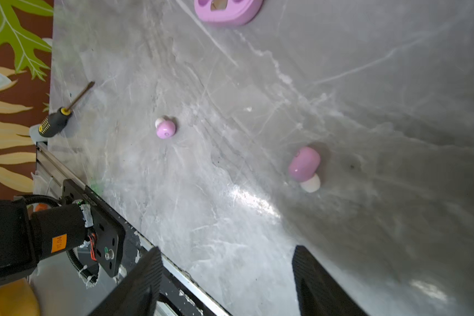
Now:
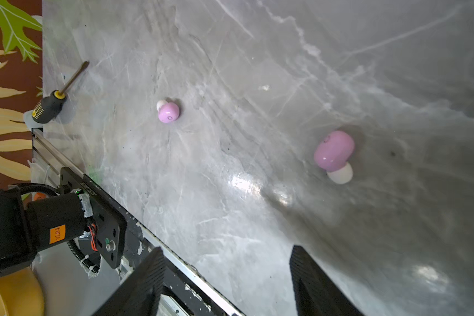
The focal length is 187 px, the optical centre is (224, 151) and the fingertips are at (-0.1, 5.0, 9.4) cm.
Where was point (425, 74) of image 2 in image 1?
[373, 101]
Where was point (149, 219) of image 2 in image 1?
[147, 228]
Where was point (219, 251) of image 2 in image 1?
[211, 256]
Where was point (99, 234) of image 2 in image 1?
[99, 243]
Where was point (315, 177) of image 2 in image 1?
[291, 186]
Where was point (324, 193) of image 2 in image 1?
[299, 201]
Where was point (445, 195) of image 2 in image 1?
[394, 201]
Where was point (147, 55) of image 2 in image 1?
[147, 78]
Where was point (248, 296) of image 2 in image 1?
[237, 298]
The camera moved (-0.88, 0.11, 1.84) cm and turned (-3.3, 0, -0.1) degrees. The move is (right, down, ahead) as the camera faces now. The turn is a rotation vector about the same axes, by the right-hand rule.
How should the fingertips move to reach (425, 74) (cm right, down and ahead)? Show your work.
In image 1: (373, 101)
Lens distortion: small
Corrected for the turn = (373, 101) rotated by (3.3, 0, 0.1) degrees = (376, 90)
Shift in x = 376 - 425 = -49 px
Pixels from centre = 376 - 224 = 152 px
Depth = (focal length × move right - pixels from centre × move ahead) / shift = (187 × (-0.88) - 152 × 1.84) / (-49) = (-164.56 - 279.68) / (-49) = -444.24 / (-49) = 9.1 cm
Right of the camera ≈ 9.8 cm
Down from the camera ≈ -3.5 cm
From the fingertips = (right, down, depth) - fingertips = (9.8, -3.5, 9.1) - (-0.1, 5.0, 9.4) = (9.9, -8.5, -0.3) cm
If I closed now, would that point be between the fingertips? no
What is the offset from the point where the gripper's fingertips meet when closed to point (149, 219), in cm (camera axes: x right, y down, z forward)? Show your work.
In image 1: (147, 228)
Lens distortion: small
Corrected for the turn = (147, 228) rotated by (3.3, 0, 0.1) degrees = (149, 216)
Shift in y = 216 - 219 = -3 px, too small to triangulate
Depth by eye ≈ 21.7 cm
Right of the camera ≈ -8.7 cm
Down from the camera ≈ 7.4 cm
From the fingertips = (right, down, depth) - fingertips = (-8.7, 7.4, 21.7) - (-0.1, 5.0, 9.4) = (-8.6, 2.4, 12.3) cm
If I closed now, would that point be between the fingertips? no
